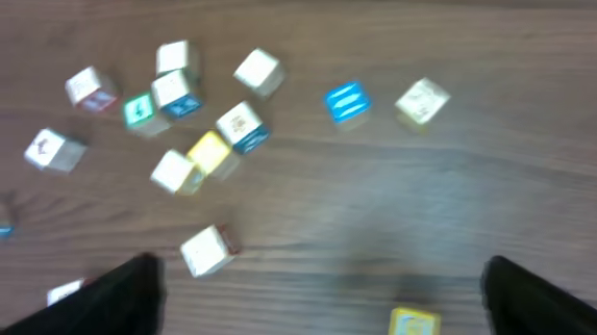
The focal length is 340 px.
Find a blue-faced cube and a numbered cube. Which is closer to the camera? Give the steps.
Blue-faced cube: pixel (346, 99), depth ≈ 29.1 cm
Numbered cube: pixel (54, 153), depth ≈ 32.5 cm
Comparison: 29.1 < 32.5
Closer to the camera: blue-faced cube
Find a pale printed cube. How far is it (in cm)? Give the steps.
Pixel: (260, 72)
Endpoints: (245, 60), (278, 85)
Span in the image = √((278 - 245)² + (85 - 60)²) = 41 px
Real span ≈ 3.9 cm
Distance from the camera = focal length × real span / span in the image = 340 × 3.9 / 41 = 32.3 cm
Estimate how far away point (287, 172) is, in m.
0.317
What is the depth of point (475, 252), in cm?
27.4
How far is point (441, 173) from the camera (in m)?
0.294
